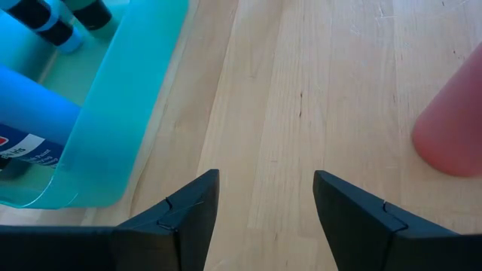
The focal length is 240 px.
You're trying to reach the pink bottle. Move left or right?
right

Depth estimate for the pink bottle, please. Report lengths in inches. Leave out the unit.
4.9

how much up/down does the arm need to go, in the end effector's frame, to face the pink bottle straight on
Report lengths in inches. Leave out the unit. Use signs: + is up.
0.6

